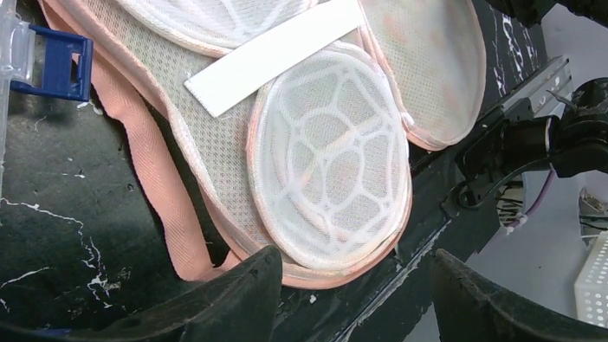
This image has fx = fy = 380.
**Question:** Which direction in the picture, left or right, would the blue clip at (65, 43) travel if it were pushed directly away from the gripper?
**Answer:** Left.

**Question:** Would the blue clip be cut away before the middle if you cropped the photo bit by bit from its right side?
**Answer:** No.

